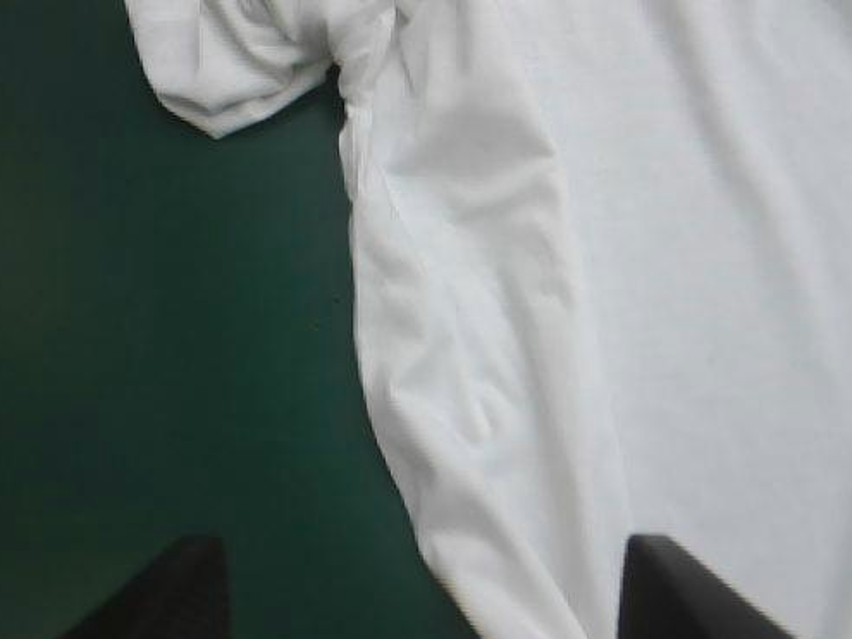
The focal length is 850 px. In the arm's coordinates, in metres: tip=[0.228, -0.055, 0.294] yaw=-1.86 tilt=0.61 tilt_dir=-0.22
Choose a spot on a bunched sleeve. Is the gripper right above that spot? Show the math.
Bunched sleeve: pixel (238, 68)
Spot straight below the gripper: (456, 585)
Gap right in the image ~ -0.091 m
Gap up in the image ~ 0.232 m
Image right, in the arm's axes = (cos(yaw), sin(yaw)) = (cos(-1.86), sin(-1.86)) = (-0.285, -0.958)
Image up, in the arm's axes = (-sin(yaw), cos(yaw)) = (0.958, -0.285)
Move = gap right * image right + gap up * image up = -0.091 * (-0.285, -0.958) + 0.232 * (0.958, -0.285) = (0.248, 0.021) m
Target = tip + move = (0.228, -0.055) + (0.248, 0.021) = (0.476, -0.034) m
Distance to move = sqrt(0.248**2 + 0.021**2) = 0.249 m
Lined up (within 0.02 m)? 0.249 >= 0.02, so no
